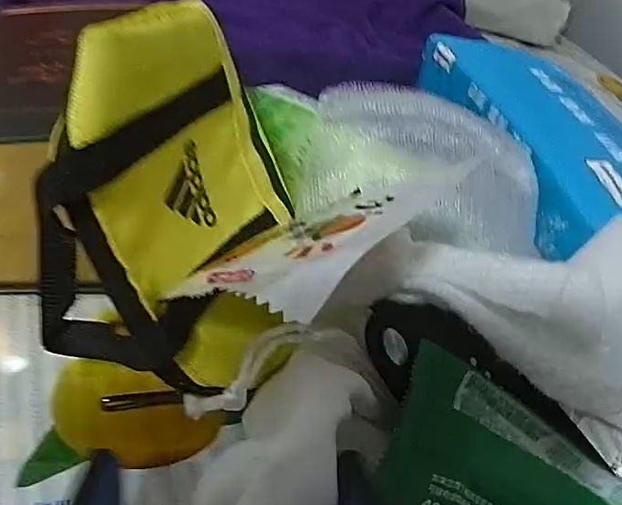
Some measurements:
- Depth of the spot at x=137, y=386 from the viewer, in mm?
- Approximately 155 mm.
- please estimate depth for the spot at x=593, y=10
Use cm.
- Depth: 68.1 cm.
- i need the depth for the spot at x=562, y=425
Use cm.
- About 15.1 cm.
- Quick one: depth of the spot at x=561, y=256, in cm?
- The spot at x=561, y=256 sits about 19.5 cm away.
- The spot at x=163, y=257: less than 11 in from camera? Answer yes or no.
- Yes.
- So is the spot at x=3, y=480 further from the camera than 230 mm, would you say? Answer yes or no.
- No.
